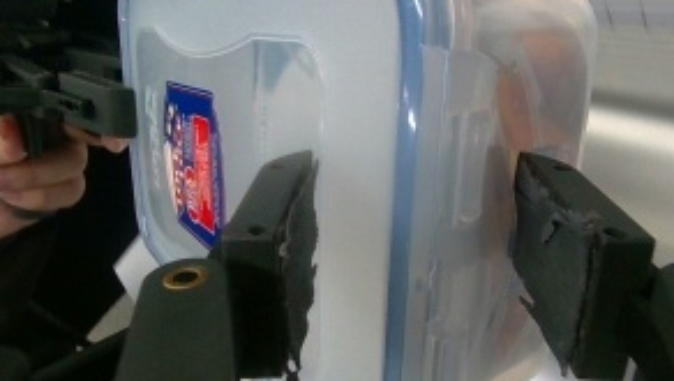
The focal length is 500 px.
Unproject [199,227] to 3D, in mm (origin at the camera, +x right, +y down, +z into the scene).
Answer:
(-54, 15, 205)

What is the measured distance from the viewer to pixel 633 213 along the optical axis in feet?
0.940

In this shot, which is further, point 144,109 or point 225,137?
point 144,109

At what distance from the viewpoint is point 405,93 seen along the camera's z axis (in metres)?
0.085

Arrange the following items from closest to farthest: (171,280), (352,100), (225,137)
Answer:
(171,280), (352,100), (225,137)

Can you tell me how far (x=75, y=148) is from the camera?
300 mm

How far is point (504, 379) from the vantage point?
0.451 feet

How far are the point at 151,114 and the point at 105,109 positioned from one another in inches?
0.75

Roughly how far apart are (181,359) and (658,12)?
1.364 feet

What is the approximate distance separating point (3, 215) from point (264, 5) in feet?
0.892

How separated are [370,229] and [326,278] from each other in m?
0.024

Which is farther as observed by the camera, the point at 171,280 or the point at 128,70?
the point at 128,70

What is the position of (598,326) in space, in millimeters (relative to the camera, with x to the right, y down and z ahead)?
(40, 21, 74)

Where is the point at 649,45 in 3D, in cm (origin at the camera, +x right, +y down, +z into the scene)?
(22.3, -10.3, 34.0)

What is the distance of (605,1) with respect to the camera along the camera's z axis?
38.6 cm

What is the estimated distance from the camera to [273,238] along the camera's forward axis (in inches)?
2.87

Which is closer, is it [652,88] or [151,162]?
[151,162]

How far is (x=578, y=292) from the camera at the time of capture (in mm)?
75

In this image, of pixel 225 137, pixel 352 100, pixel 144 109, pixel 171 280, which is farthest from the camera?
pixel 144 109

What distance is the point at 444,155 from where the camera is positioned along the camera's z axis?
0.087 metres

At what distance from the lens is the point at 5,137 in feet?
0.864
